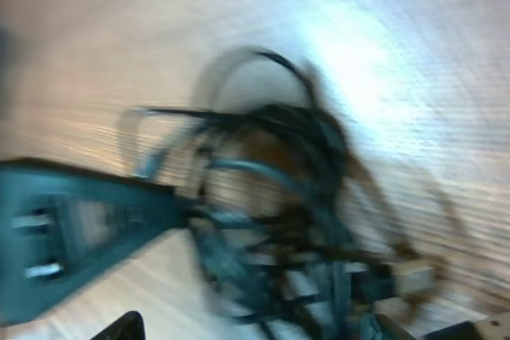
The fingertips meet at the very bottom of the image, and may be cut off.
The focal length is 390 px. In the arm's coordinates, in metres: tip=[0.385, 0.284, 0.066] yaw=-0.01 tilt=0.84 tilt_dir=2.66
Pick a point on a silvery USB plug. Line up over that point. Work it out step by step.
Silvery USB plug: at (480, 333)
Spot straight below the gripper: (385, 275)
Gap right in the picture ≈ 0.031 m
Gap up in the picture ≈ -0.012 m
Picture right, in the arm's axes = (cos(yaw), sin(yaw)) = (cos(-0.01), sin(-0.01)) = (1.000, -0.010)
Picture up, in the arm's axes = (-sin(yaw), cos(yaw)) = (0.010, 1.000)
Move = gap right * picture right + gap up * picture up = 0.031 * (1.000, -0.010) + (-0.012) * (0.010, 1.000) = (0.031, -0.012) m
New position = tip + move = (0.385, 0.284) + (0.031, -0.012) = (0.416, 0.272) m
Length of the move = sqrt(0.031^2 + (-0.012)^2) = 0.033 m
Lined up before the move (within 0.02 m)? 0.033 >= 0.02, so no
